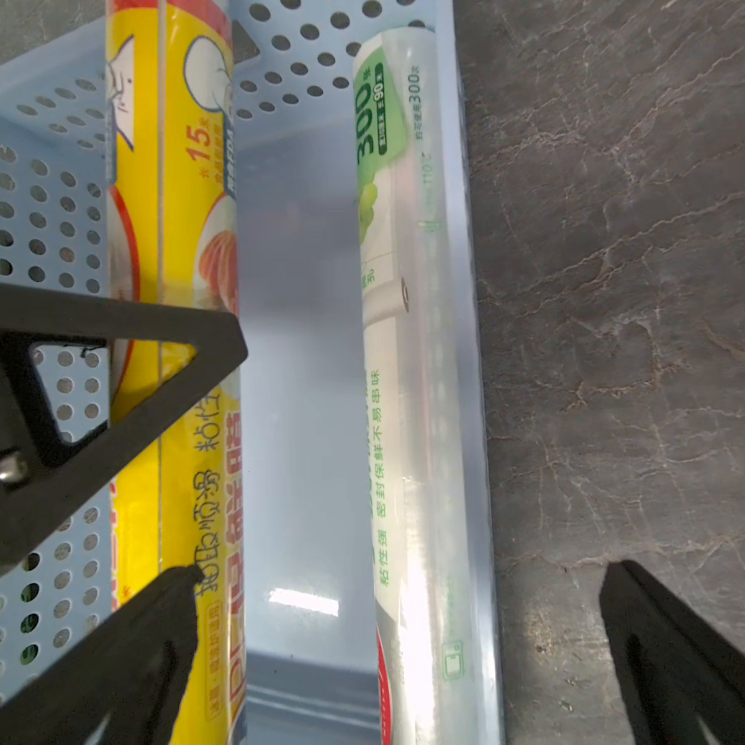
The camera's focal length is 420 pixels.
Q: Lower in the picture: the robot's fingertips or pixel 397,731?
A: In the picture, pixel 397,731 appears lower than the robot's fingertips.
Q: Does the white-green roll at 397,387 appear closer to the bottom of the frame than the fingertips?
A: No.
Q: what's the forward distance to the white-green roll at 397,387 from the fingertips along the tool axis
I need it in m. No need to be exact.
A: Around 0.08 m to go.
